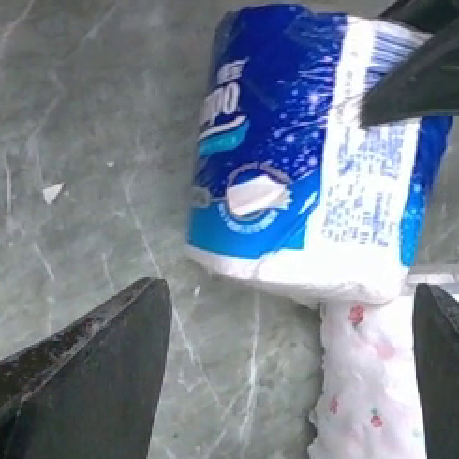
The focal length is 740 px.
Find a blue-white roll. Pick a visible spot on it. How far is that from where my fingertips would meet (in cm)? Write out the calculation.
Where the fingertips would meet: at (324, 304), depth ≈ 14.9 cm
Blue-white roll: at (310, 197), depth ≈ 28.4 cm
Forward = object depth - fingertip depth = 28.4 - 14.9 = 13.5 cm
Right of the fingertips ≈ -0.4 cm
Down from the fingertips ≈ -2.4 cm
Total distance = √(forward² + right² + down²) = √(13.5² + (-0.4)² + (-2.4)²) = 13.7 cm
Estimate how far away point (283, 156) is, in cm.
28.2
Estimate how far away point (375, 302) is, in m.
0.311
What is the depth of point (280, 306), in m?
0.389
